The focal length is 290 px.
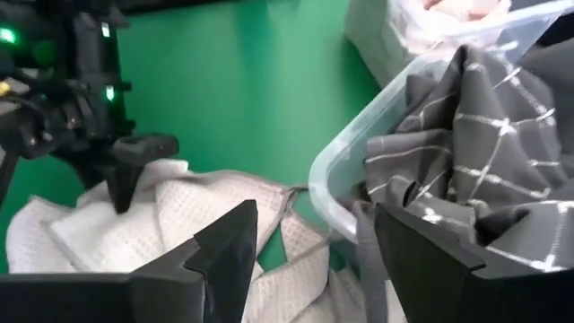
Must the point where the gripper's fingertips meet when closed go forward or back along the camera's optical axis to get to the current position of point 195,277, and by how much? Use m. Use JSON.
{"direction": "back", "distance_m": 0.054}

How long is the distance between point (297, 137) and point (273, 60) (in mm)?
165

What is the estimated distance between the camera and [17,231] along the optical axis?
323 millimetres

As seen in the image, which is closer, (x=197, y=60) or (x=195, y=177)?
(x=195, y=177)

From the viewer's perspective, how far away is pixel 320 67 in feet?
1.543

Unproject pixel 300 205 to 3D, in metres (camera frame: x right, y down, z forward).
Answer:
(0.012, 0.050, 0.344)

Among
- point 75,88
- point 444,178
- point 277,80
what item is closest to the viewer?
point 444,178

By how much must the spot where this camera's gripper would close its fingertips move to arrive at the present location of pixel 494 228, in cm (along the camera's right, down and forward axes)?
(9.8, 1.7, 4.4)

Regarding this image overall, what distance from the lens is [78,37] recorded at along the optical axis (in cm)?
24.9

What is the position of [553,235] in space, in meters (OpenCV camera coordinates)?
(0.123, 0.034, 0.135)

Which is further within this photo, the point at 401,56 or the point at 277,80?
the point at 277,80

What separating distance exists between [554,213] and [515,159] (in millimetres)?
38

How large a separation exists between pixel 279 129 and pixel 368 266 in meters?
0.272

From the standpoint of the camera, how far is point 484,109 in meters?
0.177

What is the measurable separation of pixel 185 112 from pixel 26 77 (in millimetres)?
214

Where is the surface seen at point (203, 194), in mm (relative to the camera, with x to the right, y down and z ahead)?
(-101, 37, 336)

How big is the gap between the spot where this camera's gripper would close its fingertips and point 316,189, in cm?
8.7

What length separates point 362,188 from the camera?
9.74 inches

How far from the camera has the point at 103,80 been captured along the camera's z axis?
275 mm

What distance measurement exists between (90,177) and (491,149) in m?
0.383

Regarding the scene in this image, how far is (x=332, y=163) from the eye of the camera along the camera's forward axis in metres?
0.206

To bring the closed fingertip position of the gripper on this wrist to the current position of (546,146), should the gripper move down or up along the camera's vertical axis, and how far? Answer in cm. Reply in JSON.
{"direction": "up", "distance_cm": 2.8}

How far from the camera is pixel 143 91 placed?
0.461 m

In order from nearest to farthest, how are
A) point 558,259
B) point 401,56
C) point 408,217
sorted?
1. point 408,217
2. point 558,259
3. point 401,56

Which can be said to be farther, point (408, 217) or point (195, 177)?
point (195, 177)

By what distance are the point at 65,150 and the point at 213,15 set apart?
0.406m

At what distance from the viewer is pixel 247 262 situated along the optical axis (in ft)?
0.292
